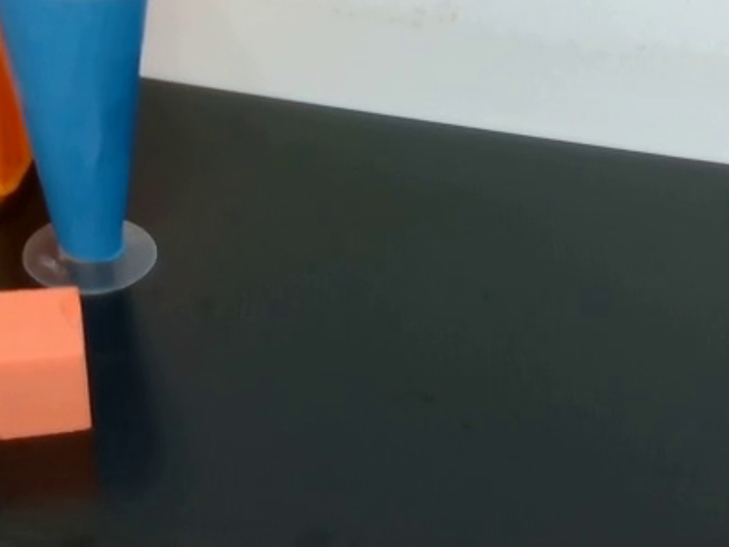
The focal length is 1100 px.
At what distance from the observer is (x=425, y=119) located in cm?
70.1

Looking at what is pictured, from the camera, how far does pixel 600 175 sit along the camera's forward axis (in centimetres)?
66.1

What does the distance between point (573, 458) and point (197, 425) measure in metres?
0.158

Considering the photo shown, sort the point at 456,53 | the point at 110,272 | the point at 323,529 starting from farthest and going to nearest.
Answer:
the point at 456,53, the point at 110,272, the point at 323,529

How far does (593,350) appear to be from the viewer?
0.524 metres

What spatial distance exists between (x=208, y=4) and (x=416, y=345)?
0.928 feet

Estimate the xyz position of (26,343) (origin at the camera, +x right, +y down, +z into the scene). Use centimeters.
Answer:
(-12.9, 2.7, 43.4)

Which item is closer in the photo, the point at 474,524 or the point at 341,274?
the point at 474,524

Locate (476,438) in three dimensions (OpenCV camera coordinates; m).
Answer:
(0.048, 0.071, 0.468)

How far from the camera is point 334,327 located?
0.517 meters

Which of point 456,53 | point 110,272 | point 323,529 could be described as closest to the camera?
point 323,529

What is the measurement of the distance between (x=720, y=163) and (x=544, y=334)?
238 millimetres

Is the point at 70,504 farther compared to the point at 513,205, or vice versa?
the point at 513,205

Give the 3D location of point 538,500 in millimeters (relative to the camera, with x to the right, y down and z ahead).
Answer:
(71, 92, 444)

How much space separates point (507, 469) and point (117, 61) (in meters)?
0.231

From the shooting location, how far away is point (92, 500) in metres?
0.425

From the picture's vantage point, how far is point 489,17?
2.179 ft

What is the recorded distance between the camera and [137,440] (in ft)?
1.480

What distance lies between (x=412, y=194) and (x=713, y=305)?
0.573 ft

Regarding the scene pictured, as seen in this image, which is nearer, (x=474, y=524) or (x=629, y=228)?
(x=474, y=524)

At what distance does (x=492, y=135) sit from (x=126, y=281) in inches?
10.46

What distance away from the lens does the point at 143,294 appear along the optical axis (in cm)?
52.3

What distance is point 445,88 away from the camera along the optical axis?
695mm
